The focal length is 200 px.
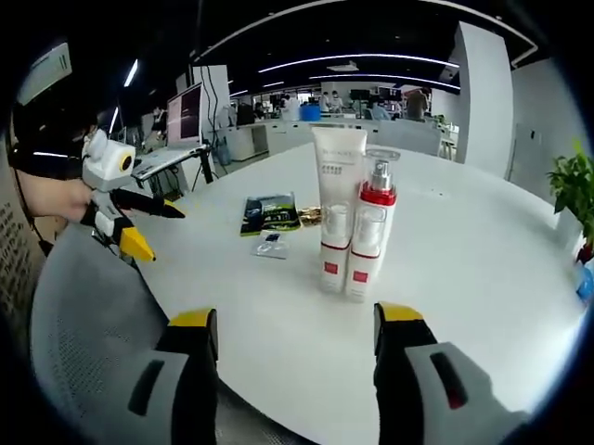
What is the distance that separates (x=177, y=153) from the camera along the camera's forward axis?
0.565 m

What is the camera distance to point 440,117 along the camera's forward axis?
3257 mm

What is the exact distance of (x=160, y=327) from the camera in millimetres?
188

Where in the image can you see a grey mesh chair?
(83, 343)

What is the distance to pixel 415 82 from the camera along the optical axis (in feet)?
11.309

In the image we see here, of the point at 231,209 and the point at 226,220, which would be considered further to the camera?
the point at 231,209

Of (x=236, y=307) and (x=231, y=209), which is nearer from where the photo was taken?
(x=236, y=307)

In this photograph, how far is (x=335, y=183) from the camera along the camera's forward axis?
21.1 cm

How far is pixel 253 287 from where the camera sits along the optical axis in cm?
25.2

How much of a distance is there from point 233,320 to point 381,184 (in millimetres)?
227

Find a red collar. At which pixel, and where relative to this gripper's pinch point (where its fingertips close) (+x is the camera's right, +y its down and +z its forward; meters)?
(378, 196), offset (0.070, -0.081, 0.051)

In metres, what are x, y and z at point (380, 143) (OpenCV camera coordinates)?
(0.551, -0.513, 1.117)

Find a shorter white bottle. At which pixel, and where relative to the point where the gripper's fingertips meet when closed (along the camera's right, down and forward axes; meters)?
[331, 248], offset (0.025, -0.028, 0.064)

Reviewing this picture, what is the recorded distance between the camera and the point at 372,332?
7.08 inches

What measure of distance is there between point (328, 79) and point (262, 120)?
8.467 ft

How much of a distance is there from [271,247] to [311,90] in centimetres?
565.7

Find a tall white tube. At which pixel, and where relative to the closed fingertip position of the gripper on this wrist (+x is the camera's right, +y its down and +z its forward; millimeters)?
(339, 176), offset (36, -105, 78)

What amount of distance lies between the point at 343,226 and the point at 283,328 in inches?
5.18

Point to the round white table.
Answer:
(482, 278)

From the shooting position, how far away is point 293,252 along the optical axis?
0.307 meters

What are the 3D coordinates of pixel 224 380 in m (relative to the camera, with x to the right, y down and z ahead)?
(-0.073, 0.163, 0.141)

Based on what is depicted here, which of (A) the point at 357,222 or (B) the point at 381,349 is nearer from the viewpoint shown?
(B) the point at 381,349
